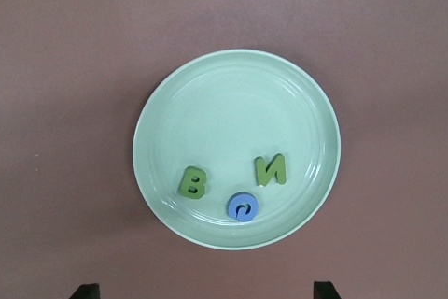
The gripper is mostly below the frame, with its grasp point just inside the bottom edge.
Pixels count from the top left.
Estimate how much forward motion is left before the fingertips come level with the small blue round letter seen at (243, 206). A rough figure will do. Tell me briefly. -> Roughly 0.21m ahead of the tips.
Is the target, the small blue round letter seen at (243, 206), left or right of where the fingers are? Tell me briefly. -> From what I can see, right.
